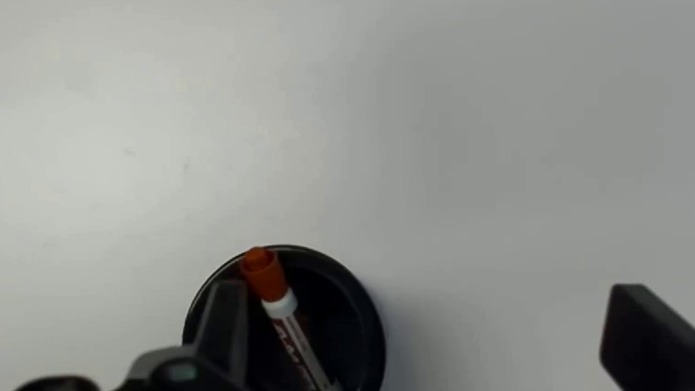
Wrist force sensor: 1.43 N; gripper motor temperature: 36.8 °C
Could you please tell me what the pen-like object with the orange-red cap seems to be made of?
It seems to be made mostly of plastic.
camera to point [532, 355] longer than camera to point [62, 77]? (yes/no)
No
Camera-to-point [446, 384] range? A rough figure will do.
It's about 40 cm away.
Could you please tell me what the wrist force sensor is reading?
1.43 N
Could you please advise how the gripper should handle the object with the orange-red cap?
Grip it gently around its body.
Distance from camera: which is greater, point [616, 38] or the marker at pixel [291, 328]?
point [616, 38]
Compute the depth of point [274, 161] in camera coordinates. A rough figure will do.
Its depth is about 44 cm.
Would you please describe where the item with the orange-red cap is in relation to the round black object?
The item with the orange-red cap is inside the round black container.
